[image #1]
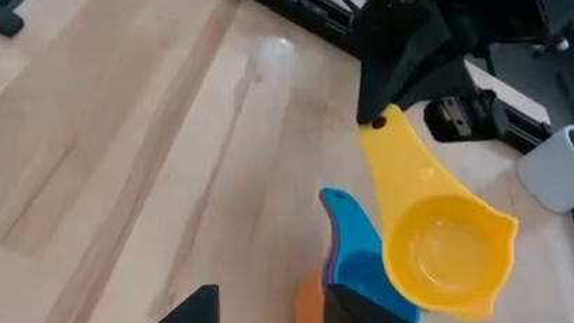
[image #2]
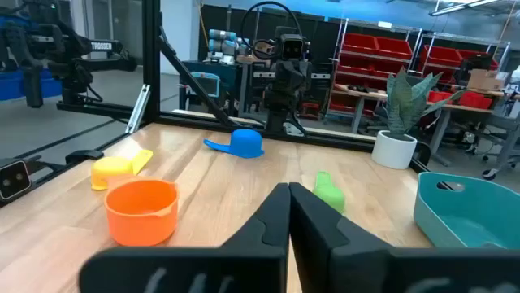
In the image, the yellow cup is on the left.
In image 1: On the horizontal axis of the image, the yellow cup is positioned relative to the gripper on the right.
